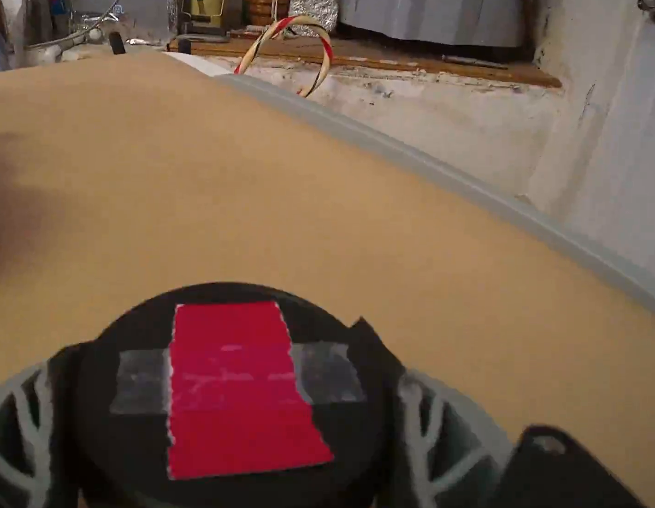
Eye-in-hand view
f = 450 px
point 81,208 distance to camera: 18.1cm
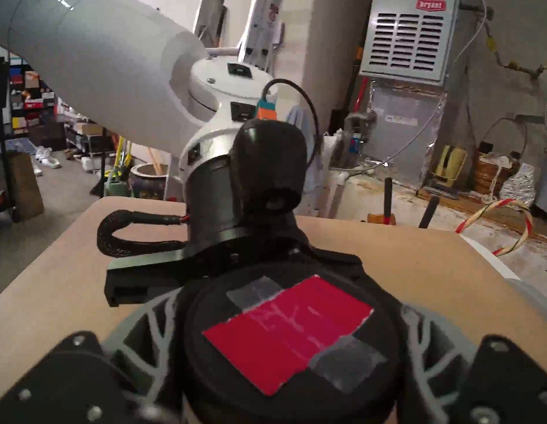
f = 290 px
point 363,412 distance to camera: 6.2cm
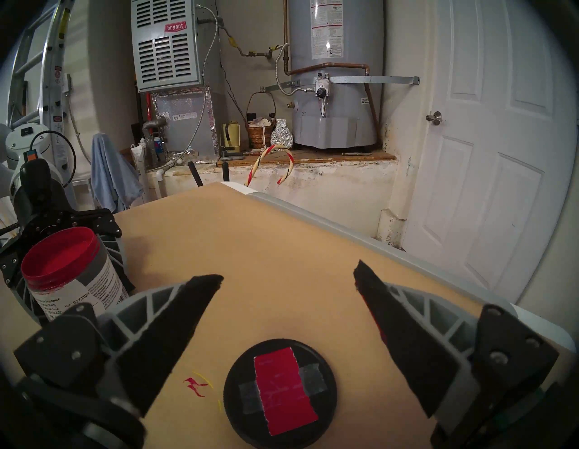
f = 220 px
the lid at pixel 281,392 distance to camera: 12.5cm
